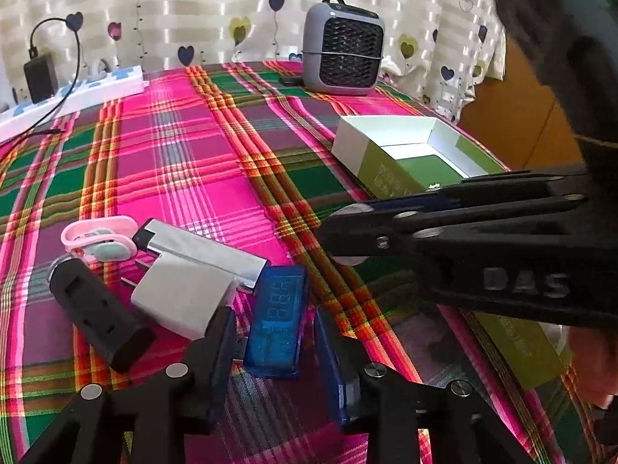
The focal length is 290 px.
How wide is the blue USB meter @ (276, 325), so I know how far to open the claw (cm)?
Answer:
2.2 cm.
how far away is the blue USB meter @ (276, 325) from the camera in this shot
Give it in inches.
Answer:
4.7 in.
